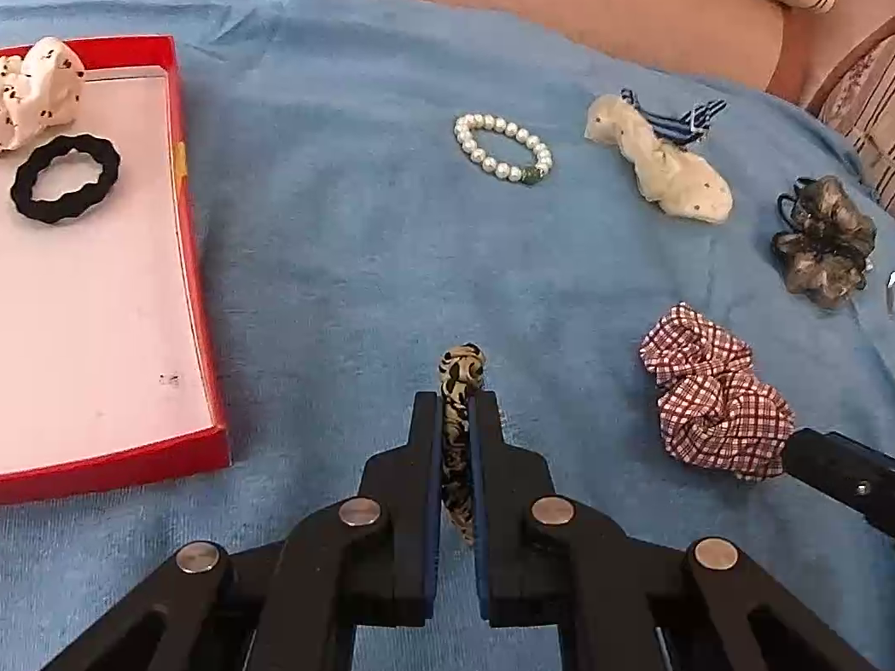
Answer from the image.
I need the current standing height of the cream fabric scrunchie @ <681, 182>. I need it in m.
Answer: around 0.037 m
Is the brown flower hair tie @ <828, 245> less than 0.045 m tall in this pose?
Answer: no
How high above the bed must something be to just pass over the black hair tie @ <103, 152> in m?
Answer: around 0.017 m
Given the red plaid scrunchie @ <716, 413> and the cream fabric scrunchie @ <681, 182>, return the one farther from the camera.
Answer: the cream fabric scrunchie
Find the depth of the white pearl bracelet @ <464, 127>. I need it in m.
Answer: around 0.336 m
